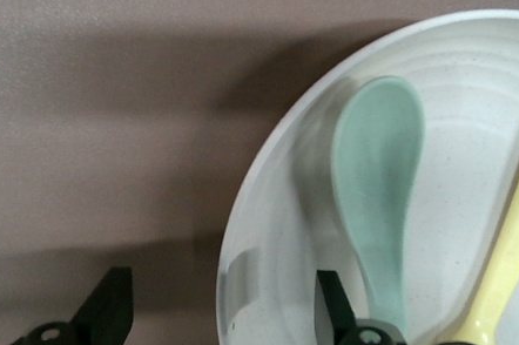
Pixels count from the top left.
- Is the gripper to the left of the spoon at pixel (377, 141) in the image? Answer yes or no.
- Yes.
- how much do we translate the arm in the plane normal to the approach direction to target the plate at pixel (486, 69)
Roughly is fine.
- Right 4 inches, up 3 inches.
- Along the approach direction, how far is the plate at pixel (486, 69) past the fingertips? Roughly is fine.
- 1 inch.
